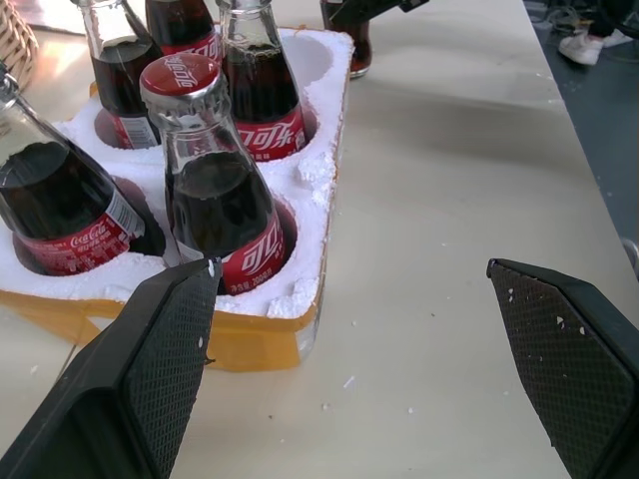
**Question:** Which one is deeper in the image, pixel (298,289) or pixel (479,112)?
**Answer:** Pixel (479,112).

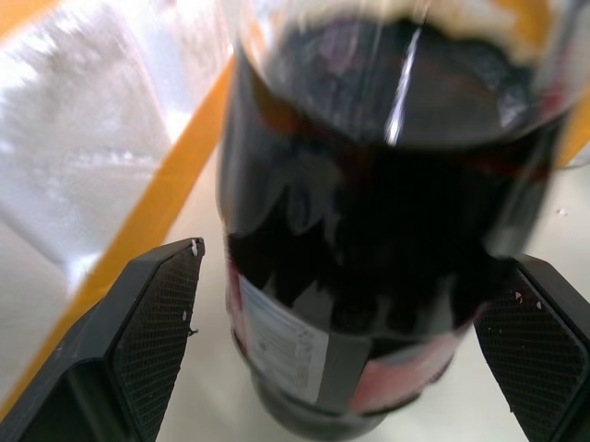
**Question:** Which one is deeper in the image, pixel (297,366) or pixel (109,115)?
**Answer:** Pixel (109,115).

